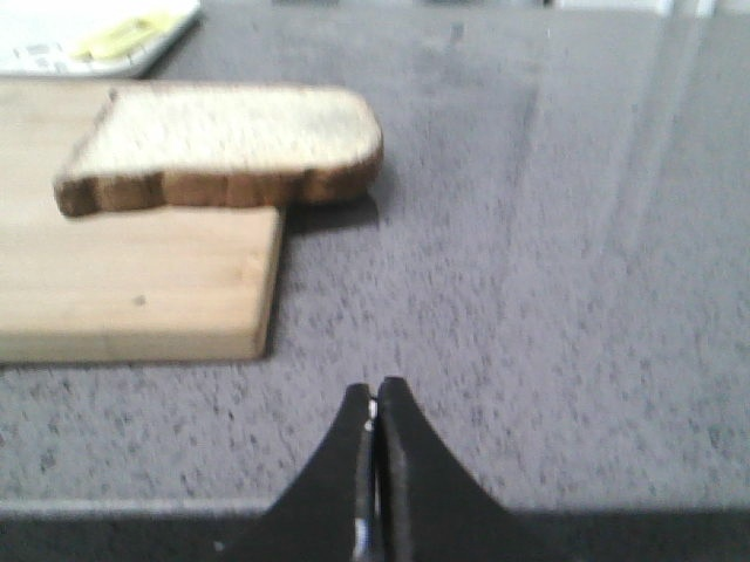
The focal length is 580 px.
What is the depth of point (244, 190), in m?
0.245
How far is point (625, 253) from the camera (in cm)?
26.1
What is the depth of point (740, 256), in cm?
26.1
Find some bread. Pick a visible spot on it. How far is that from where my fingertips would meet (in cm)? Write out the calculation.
Where the fingertips would meet: pixel (386, 425), depth ≈ 11.7 cm
Bread: pixel (172, 145), depth ≈ 26.1 cm
Ahead = object depth − fingertip depth = 26.1 − 11.7 = 14.4 cm
Right of the fingertips ≈ -9.2 cm
Down from the fingertips ≈ -8.7 cm
Total distance = √(ahead² + right² + down²) = √(14.4² + (-9.2)² + (-8.7)²) = 19.2 cm
